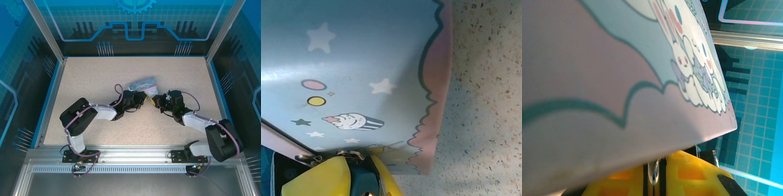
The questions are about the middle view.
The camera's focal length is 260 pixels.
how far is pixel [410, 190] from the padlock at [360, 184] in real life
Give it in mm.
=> They're about 314mm apart.
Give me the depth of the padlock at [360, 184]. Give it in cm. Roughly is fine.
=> Estimated at 11cm.
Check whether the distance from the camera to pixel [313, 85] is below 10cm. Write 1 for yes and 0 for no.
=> 1
